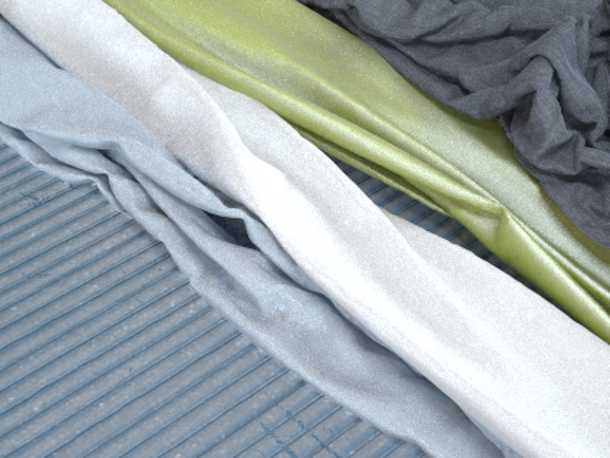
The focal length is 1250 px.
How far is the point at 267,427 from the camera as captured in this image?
1440mm

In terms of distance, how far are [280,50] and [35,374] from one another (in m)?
0.63

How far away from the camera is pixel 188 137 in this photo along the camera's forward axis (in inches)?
68.1

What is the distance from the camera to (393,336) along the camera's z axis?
1.43 m

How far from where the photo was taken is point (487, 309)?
5.04ft

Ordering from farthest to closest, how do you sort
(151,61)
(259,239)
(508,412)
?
(151,61)
(259,239)
(508,412)

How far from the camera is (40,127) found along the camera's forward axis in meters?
1.71

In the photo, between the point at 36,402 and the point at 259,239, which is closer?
the point at 36,402

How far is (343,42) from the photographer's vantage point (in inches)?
74.2

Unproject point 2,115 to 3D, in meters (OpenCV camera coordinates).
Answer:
(-0.43, -0.16, 1.75)

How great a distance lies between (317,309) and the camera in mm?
1528

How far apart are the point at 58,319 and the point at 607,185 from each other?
707mm

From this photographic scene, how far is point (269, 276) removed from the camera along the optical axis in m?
1.54

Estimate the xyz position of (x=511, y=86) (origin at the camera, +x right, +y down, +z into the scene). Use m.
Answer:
(0.27, -0.19, 1.65)

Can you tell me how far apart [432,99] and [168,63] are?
0.39 meters

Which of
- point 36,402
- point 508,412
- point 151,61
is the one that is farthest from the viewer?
point 151,61

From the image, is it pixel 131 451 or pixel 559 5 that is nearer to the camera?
pixel 131 451

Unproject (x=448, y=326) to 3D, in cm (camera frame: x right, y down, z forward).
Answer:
(17, 11, 151)

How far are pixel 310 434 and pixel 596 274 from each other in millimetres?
418

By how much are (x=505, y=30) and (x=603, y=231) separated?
15.2 inches

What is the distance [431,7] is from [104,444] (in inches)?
32.9

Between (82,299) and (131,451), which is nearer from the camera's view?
(131,451)

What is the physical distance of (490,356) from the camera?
58.0 inches
